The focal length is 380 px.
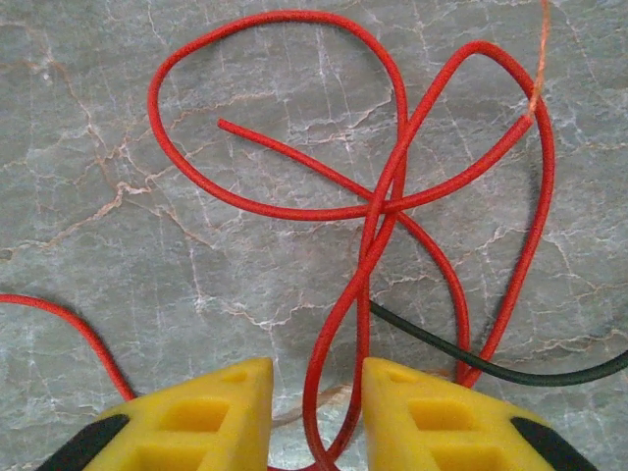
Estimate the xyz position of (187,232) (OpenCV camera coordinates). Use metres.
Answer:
(-0.047, 0.000, 0.140)

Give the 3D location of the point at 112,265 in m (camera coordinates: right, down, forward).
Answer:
(-0.078, 0.013, 0.144)

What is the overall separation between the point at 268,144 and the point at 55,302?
10.3cm

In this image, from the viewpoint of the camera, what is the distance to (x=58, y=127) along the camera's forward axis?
0.153m

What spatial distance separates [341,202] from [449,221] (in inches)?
1.41

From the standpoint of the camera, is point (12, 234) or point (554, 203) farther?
point (12, 234)

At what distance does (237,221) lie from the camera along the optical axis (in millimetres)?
137

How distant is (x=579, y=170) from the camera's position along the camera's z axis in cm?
11.9

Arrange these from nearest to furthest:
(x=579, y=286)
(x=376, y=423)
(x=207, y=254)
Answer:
(x=376, y=423)
(x=579, y=286)
(x=207, y=254)

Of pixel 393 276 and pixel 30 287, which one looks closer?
pixel 393 276

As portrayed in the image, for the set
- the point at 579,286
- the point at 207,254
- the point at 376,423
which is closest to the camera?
the point at 376,423

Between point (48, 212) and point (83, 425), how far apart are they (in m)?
0.083

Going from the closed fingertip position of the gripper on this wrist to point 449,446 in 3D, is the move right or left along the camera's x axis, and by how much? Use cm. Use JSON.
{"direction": "right", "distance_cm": 2.0}

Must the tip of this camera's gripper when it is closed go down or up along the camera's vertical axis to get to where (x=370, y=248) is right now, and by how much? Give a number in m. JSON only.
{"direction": "up", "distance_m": 0.031}

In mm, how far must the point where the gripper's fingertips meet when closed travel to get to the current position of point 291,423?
46

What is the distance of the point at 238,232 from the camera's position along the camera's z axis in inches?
5.37

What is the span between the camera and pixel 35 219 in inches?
5.97

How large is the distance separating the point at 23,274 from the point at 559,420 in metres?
0.197

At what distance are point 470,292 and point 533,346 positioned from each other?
24 millimetres

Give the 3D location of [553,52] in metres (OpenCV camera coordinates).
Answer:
(0.076, -0.058, 0.123)

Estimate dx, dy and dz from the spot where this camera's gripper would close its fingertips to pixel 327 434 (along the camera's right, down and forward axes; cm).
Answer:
(0.3, 3.1, 3.2)

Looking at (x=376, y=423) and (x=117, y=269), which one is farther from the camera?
(x=117, y=269)

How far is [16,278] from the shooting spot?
15.1cm

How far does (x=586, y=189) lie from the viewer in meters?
0.118

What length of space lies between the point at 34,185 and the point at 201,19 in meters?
0.094

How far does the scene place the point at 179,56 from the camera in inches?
5.66

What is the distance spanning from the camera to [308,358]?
0.423ft
